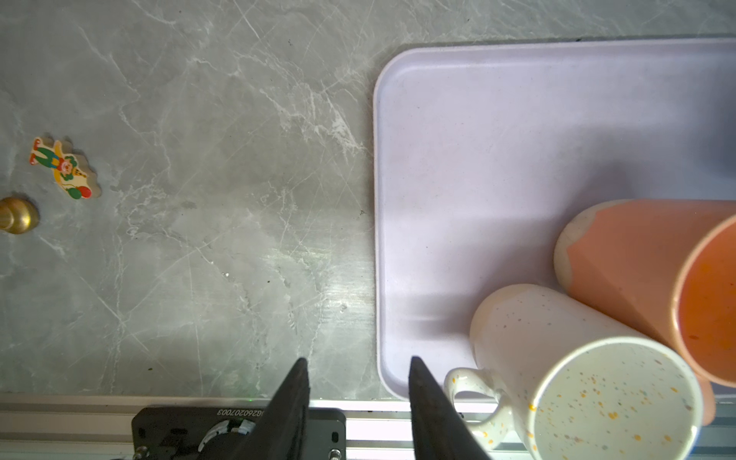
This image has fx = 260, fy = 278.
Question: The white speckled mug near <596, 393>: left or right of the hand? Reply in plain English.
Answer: The answer is right.

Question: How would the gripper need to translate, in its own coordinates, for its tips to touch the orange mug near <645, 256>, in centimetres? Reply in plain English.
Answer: About 15.8 centimetres right, 1.0 centimetres up and 5.8 centimetres forward.

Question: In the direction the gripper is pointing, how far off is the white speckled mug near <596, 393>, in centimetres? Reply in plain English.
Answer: I'd say 4.9 centimetres.

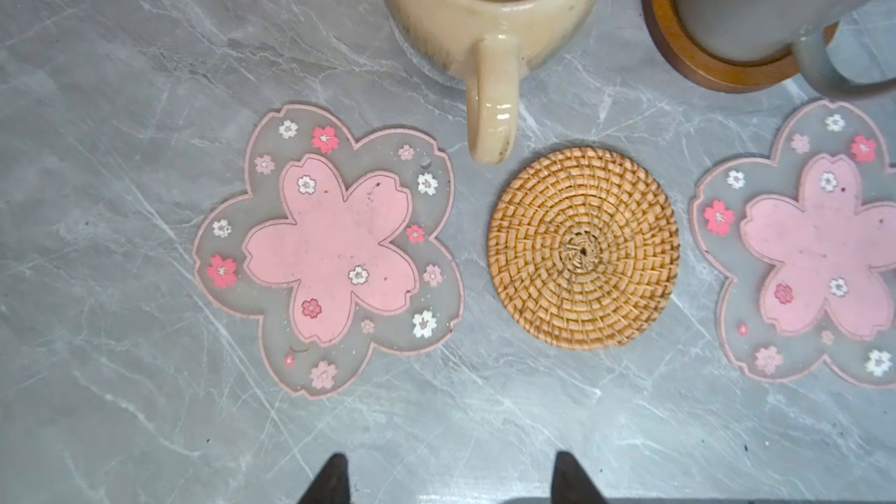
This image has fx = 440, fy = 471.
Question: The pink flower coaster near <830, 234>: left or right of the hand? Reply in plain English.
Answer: The answer is right.

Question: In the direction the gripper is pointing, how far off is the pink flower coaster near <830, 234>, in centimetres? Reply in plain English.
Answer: I'd say 16.1 centimetres.

